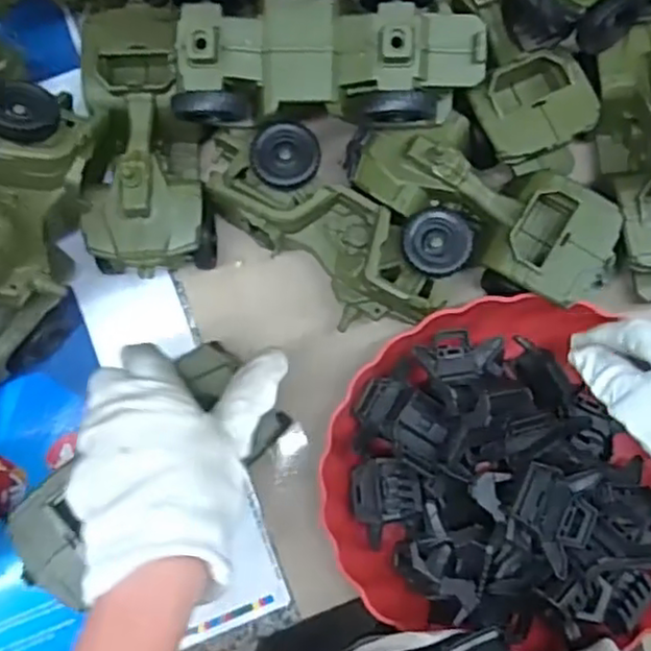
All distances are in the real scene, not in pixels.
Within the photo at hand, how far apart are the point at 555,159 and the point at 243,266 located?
239 millimetres

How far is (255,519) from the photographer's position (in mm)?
499

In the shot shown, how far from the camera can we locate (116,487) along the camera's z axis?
36.6 centimetres

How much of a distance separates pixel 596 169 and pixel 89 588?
0.434 m

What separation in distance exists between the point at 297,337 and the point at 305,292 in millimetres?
33

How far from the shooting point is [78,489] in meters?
0.379

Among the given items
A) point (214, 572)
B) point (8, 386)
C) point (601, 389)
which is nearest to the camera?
point (214, 572)

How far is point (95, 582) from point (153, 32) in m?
0.351

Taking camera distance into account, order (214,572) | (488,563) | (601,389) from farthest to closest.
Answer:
(488,563)
(601,389)
(214,572)

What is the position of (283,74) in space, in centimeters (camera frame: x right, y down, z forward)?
(-2.5, -15.0, 42.0)

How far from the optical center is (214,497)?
0.364m

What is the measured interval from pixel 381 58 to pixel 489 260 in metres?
0.145

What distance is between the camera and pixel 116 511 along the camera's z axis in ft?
1.177

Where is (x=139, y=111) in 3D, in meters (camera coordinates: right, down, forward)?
(-0.124, -0.143, 0.471)

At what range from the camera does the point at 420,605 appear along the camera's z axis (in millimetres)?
456

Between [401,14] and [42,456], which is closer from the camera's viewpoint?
[401,14]

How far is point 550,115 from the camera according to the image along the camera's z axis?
18.25 inches

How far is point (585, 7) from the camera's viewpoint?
416 millimetres

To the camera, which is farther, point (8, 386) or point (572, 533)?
point (8, 386)

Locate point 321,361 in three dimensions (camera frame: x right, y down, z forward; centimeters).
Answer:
(-0.3, 2.6, 51.3)

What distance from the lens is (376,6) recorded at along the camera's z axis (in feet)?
1.339

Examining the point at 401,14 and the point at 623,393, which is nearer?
the point at 623,393

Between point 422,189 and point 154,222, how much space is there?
0.175m
